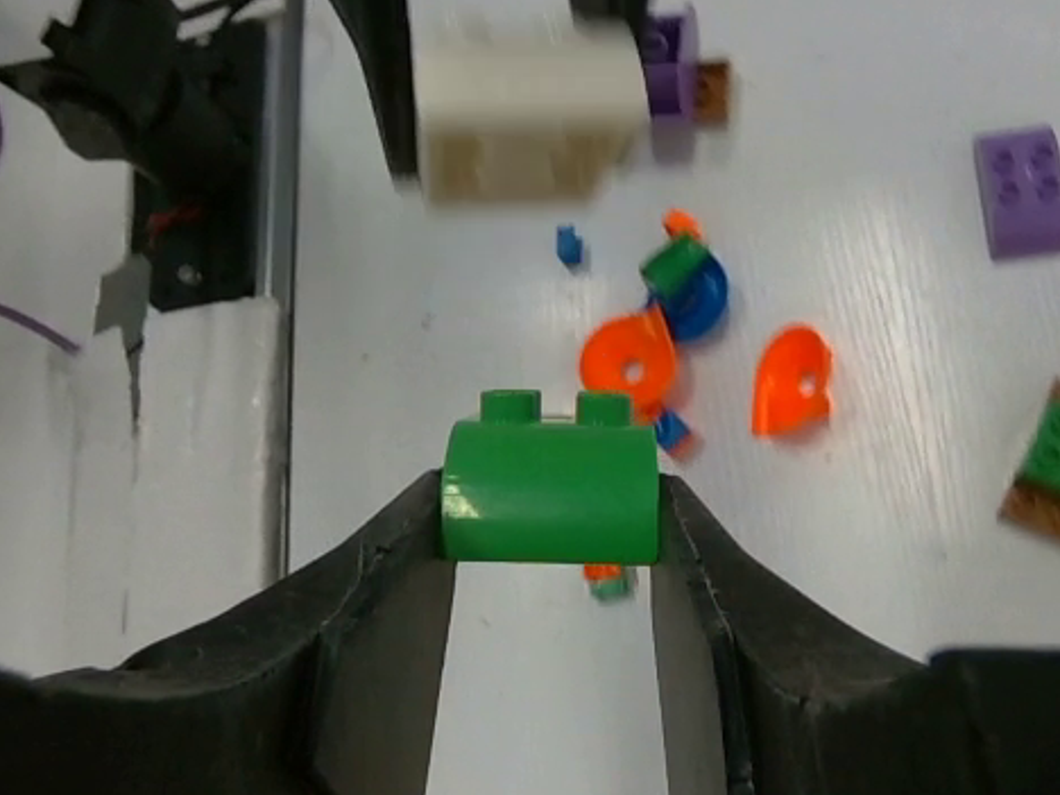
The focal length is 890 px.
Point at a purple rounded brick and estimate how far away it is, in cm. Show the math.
Position in the image: (1022, 168)
Opposite edges: (1016, 129), (1031, 255)
Apparent size = √((1031 - 1016)² + (255 - 129)²) = 127 px
True size ≈ 5.8 cm
Distance from the camera = focal length × true size / apparent size = 890 × 5.8 / 127 = 40.6 cm
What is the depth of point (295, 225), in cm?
53.6
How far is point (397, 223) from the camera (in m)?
0.511
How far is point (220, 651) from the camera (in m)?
0.076
